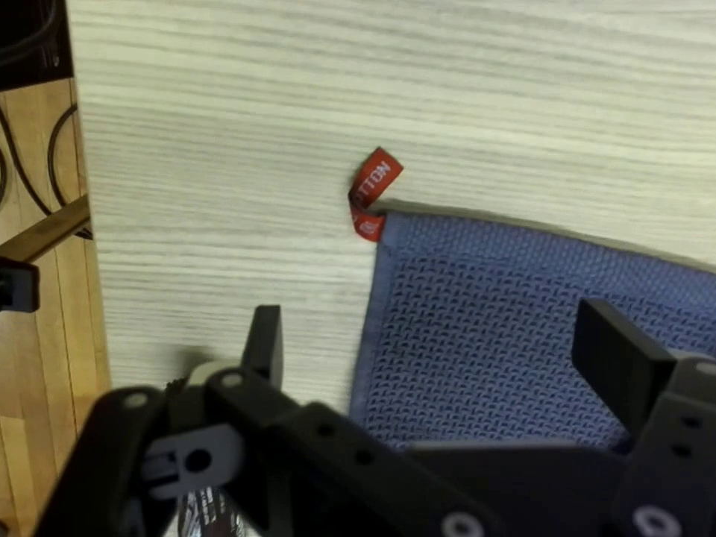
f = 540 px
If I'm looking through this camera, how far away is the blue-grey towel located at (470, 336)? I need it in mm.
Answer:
239
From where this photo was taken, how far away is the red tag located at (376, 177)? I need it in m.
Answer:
0.212
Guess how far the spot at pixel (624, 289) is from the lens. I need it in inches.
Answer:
9.0
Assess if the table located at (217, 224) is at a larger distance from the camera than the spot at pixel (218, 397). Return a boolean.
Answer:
true
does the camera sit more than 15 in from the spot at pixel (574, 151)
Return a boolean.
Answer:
false
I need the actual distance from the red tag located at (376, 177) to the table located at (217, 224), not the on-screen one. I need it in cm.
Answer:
6.9
